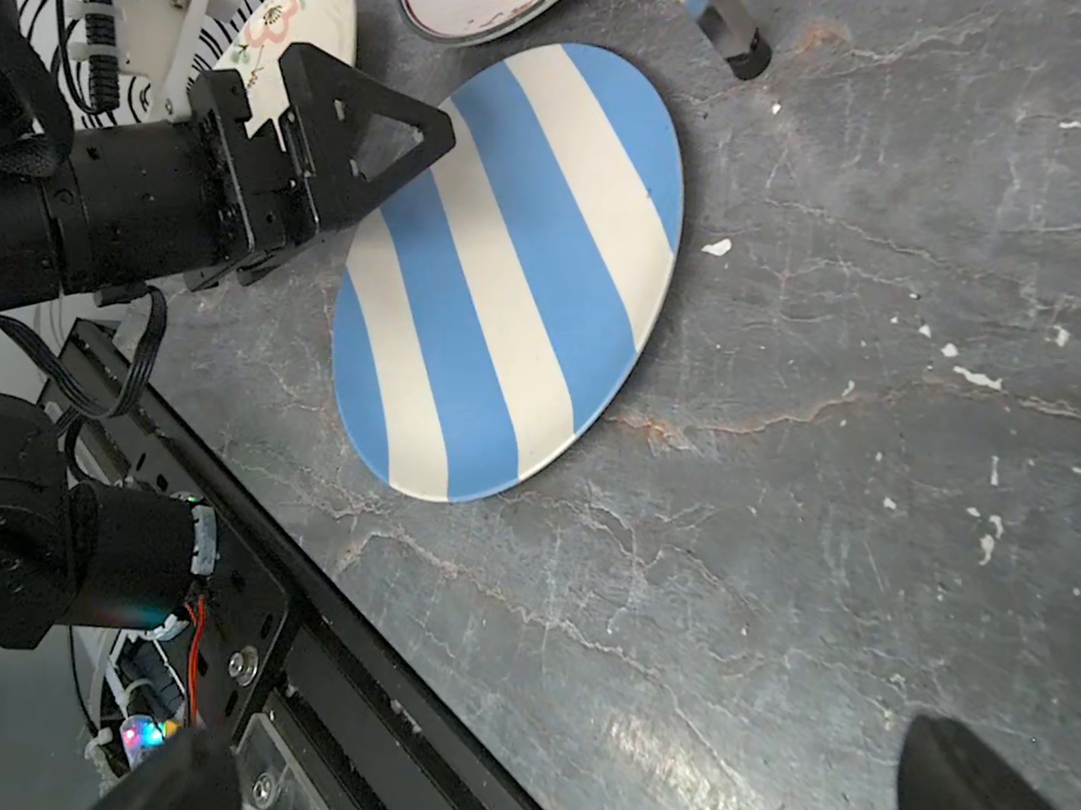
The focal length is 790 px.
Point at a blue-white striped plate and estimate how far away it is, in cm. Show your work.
Position in the image: (513, 270)
Endpoints: (371, 470), (651, 83)
Size in pixels = √((651 − 371)² + (470 − 83)²) = 478 px
Real size ≈ 19.9 cm
Depth = focal length × real size ÷ size in pixels = 790 × 19.9 ÷ 478 = 32.9 cm
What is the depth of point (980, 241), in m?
0.23
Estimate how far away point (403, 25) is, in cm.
48.3
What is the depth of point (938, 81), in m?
0.26
